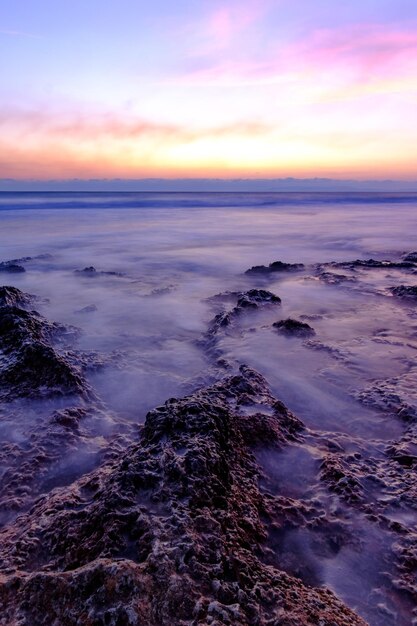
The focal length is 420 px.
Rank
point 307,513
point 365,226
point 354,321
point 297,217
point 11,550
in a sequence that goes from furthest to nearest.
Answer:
1. point 297,217
2. point 365,226
3. point 354,321
4. point 307,513
5. point 11,550

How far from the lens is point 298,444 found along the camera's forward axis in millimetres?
2934

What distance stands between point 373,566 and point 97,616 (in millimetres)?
1347

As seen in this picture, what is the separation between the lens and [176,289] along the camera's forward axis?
331 inches

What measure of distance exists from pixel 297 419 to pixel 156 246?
43.2 feet

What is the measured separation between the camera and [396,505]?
237 centimetres

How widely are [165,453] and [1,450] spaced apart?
1346 millimetres

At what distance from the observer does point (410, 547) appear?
6.90ft

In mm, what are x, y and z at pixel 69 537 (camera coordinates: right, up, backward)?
(-608, -982, -1847)

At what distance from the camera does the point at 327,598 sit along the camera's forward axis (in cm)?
169

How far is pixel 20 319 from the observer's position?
173 inches

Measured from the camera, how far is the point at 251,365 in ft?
14.4

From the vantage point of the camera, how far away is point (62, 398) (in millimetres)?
3461

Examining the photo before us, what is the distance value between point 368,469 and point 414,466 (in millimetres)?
308

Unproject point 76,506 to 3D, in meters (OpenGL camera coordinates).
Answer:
(-0.68, -1.00, -2.18)

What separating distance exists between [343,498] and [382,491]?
0.27 metres

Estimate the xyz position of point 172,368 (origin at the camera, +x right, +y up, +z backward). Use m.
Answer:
(-0.37, -0.58, -4.39)

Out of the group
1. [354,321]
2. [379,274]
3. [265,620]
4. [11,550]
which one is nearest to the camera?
[265,620]

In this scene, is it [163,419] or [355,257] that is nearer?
[163,419]

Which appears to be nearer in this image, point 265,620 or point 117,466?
point 265,620

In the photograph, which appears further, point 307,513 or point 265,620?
point 307,513

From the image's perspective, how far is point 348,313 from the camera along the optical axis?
20.8 feet

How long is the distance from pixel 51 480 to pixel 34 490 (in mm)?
117
